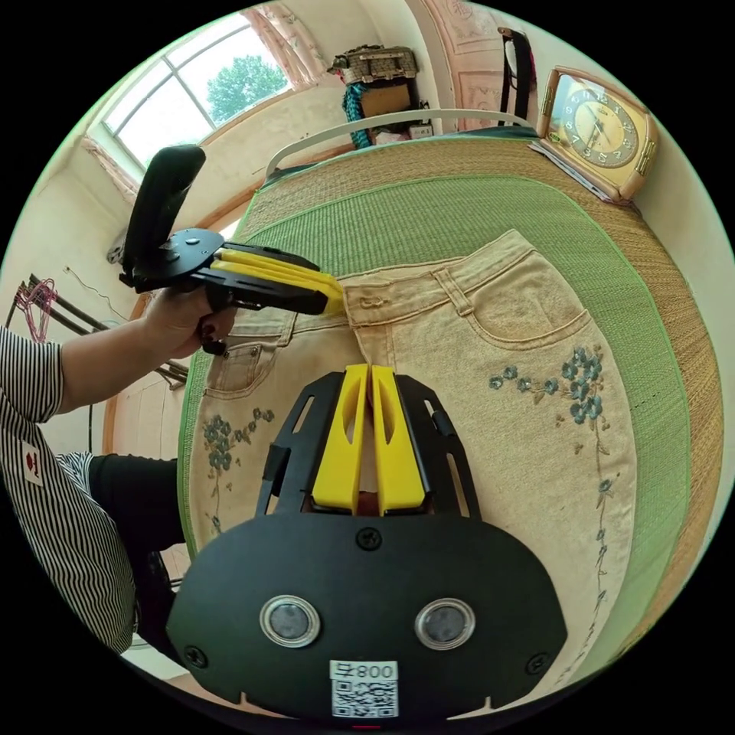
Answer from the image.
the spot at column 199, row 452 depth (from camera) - 6.4 in.
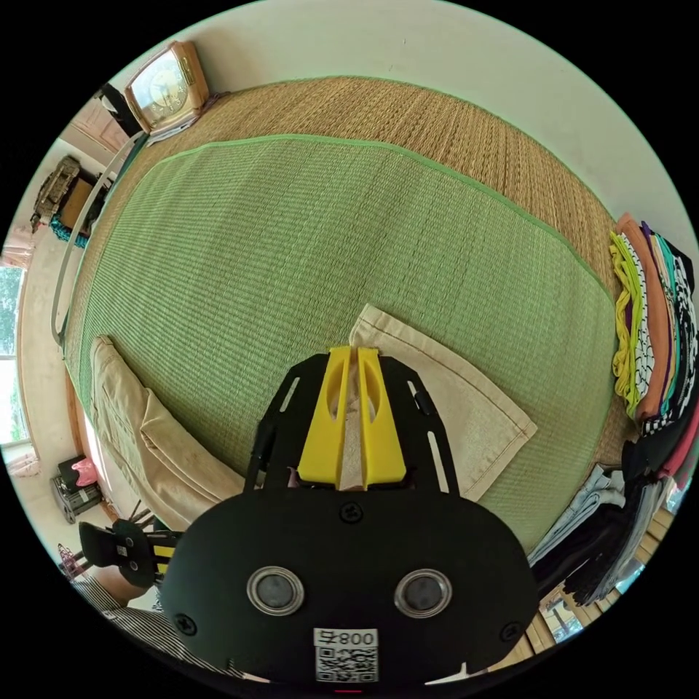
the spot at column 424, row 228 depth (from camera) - 5.8 in.
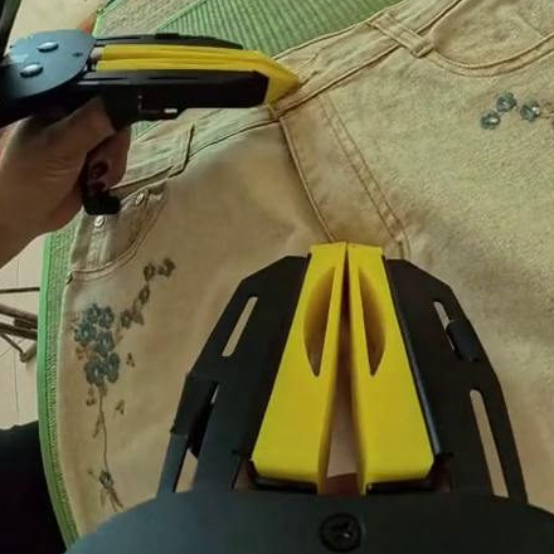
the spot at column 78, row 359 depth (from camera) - 7.9 in.
